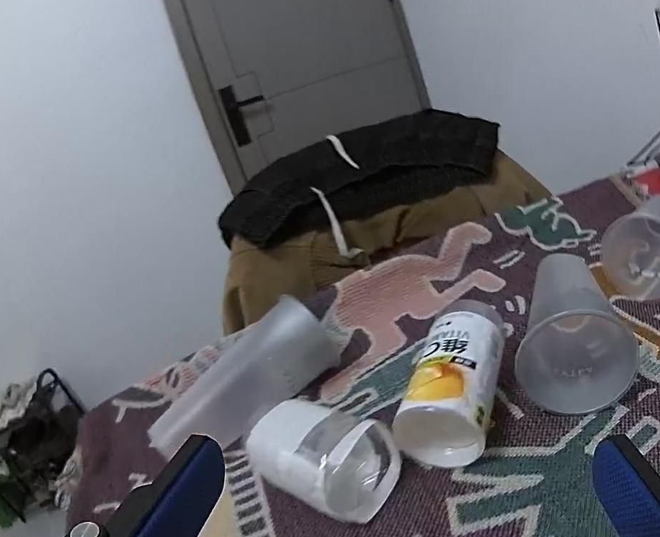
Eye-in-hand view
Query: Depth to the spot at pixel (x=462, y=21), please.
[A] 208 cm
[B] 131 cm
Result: B
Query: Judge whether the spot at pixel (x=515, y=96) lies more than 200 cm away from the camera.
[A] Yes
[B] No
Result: B
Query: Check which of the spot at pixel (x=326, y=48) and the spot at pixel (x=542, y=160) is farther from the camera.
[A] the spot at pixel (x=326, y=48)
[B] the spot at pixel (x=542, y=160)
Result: A
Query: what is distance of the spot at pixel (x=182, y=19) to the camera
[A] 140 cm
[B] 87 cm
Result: A
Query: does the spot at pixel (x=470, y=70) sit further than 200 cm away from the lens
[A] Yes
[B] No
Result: B
